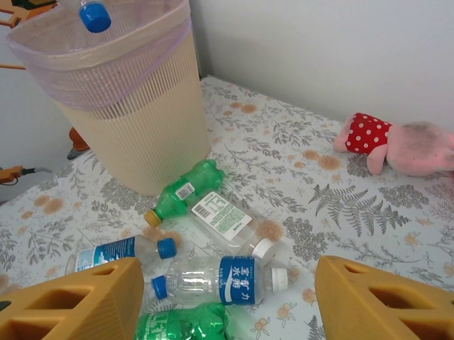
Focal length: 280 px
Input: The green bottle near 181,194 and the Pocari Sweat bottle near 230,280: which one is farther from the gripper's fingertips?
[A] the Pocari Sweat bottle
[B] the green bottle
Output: B
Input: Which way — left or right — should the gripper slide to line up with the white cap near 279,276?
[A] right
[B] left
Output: A
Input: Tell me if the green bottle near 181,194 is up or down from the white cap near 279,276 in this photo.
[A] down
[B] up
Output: B
